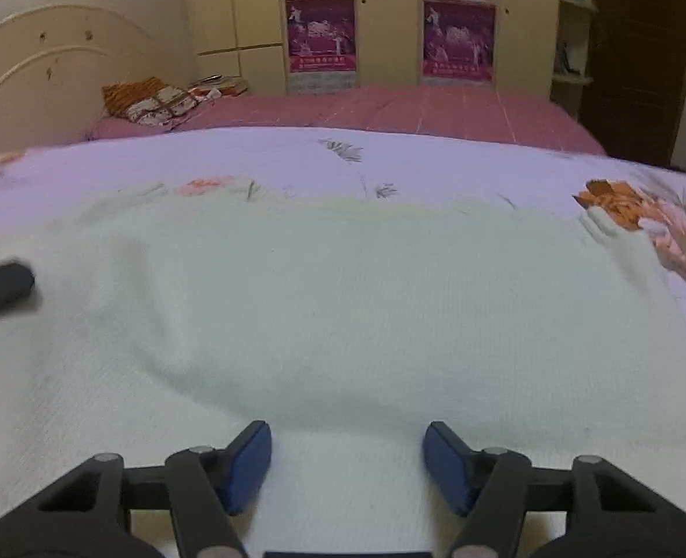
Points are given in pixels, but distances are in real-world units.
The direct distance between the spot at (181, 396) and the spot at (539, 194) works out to 11.5 inches.
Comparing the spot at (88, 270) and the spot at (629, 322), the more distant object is the spot at (88, 270).
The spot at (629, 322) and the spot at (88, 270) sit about 11.8 inches from each other.
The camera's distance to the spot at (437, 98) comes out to 63.2 inches.
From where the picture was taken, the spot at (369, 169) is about 13.8 inches away.
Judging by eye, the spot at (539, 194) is 12.4 inches from the camera.
